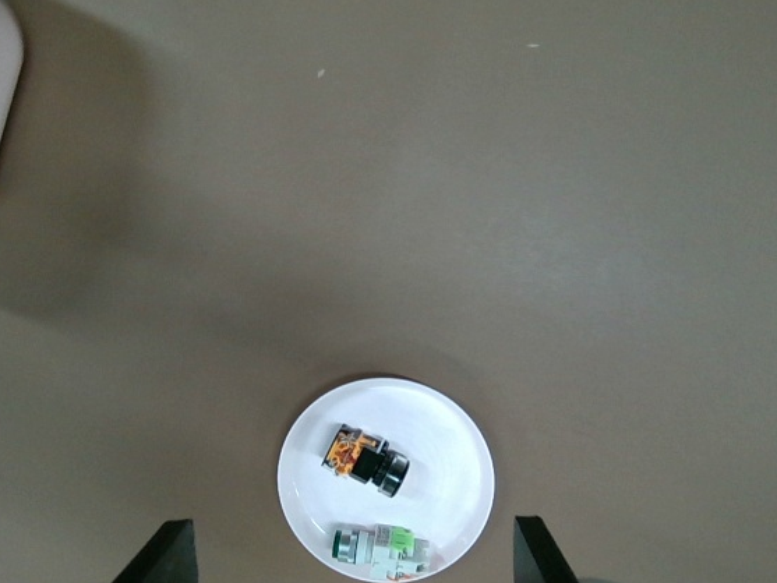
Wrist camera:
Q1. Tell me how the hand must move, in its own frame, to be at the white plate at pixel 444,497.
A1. Right 0.061 m, down 0.118 m, forward 0.291 m.

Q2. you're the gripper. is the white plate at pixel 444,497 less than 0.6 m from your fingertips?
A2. Yes.

